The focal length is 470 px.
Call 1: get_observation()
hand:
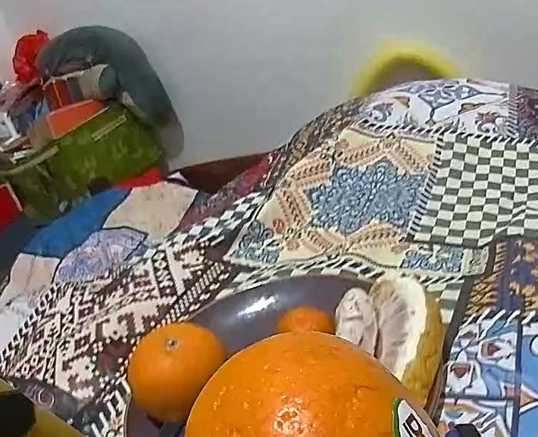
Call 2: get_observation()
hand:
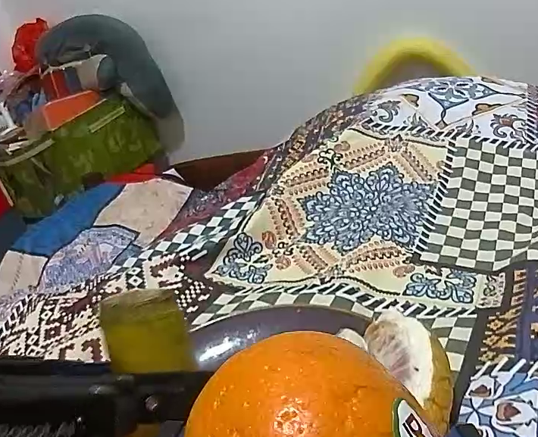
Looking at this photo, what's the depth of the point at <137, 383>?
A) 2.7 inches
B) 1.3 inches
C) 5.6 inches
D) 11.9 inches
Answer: C
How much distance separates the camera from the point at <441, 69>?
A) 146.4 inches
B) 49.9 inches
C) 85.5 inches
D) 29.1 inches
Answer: B
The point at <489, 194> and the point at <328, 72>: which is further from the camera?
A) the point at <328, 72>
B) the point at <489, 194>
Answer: A
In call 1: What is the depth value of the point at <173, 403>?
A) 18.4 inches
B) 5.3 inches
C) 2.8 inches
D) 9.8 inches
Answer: D
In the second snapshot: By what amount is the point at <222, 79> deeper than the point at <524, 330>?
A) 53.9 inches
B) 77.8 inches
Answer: A
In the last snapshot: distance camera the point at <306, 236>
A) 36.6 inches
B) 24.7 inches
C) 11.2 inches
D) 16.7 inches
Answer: D
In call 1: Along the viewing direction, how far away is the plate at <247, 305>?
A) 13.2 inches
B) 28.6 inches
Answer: A
